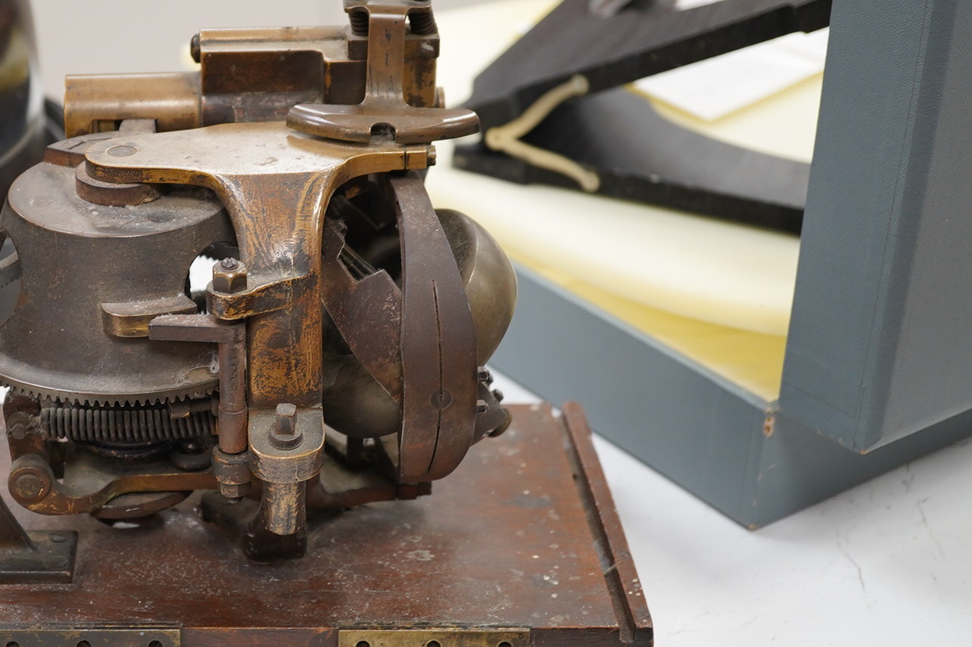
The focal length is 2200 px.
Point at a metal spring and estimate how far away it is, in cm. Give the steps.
Location: (129, 422)
Opposite edges: (42, 424), (213, 421)
Span in the image = √((213 − 42)² + (424 − 421)²) = 171 px
Physical span ≈ 5.5 cm
Distance from the camera = focal length × physical span ÷ span in the image = 2200 × 5.5 ÷ 171 = 70.8 cm
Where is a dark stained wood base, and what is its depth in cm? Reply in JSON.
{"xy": [345, 577], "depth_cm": 72.1}
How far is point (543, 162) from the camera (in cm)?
97.1
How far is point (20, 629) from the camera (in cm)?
69.5
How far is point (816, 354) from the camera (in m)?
0.768
